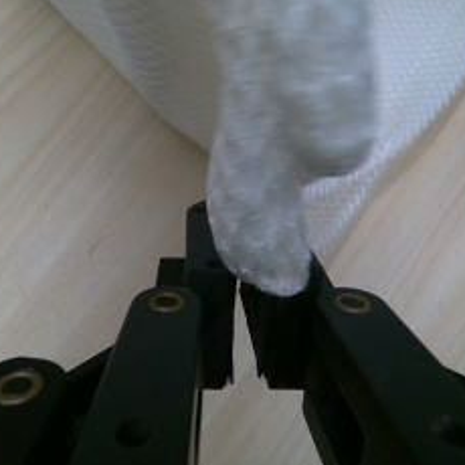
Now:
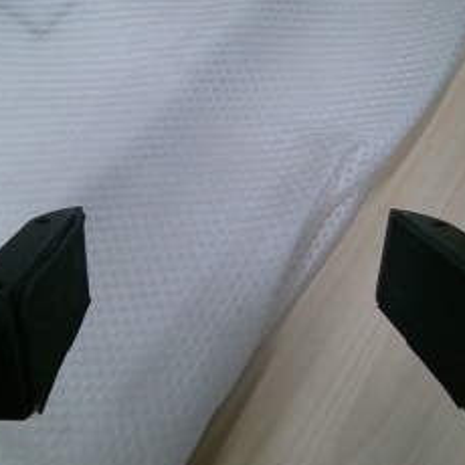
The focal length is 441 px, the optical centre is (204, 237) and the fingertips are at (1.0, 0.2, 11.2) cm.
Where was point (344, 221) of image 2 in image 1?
[357, 210]
